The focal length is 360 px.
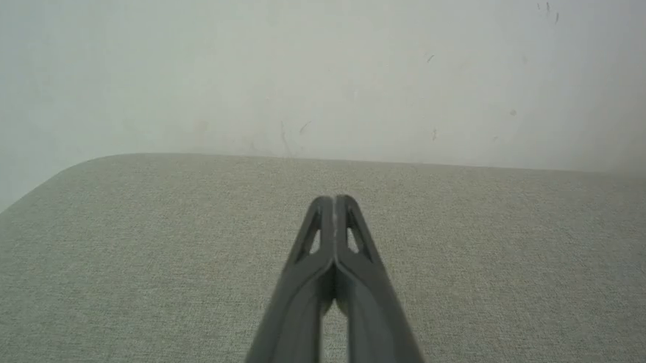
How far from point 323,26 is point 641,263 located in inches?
19.21

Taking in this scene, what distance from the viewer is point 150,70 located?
2.024 feet

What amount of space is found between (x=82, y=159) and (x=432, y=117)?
2.191 ft

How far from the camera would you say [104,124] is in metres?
0.681

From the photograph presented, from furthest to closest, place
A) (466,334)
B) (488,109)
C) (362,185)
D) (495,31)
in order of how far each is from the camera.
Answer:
(488,109)
(495,31)
(362,185)
(466,334)

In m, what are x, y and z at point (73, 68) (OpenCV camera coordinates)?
(-0.427, -0.194, 0.627)

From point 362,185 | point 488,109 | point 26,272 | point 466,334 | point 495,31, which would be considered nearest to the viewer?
point 466,334

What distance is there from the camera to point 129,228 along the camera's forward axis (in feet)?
1.229

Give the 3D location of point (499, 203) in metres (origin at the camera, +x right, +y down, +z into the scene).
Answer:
(0.196, 0.025, 0.399)

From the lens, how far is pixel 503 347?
248 millimetres

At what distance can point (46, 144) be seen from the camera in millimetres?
718

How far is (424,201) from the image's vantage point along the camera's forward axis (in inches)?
15.87

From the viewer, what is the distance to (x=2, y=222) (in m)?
0.414

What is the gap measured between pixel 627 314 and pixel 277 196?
0.332 meters

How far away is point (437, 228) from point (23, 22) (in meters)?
0.718

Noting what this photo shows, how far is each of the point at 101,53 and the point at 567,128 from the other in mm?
803

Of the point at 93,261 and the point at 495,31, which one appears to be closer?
the point at 93,261

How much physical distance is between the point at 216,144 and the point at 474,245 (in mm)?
500

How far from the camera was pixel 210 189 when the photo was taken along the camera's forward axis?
440 mm

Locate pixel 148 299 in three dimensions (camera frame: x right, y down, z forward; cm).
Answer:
(-13.3, 9.0, 29.3)

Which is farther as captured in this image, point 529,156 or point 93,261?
point 529,156

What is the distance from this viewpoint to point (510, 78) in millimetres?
561

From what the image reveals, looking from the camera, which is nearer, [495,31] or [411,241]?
[411,241]
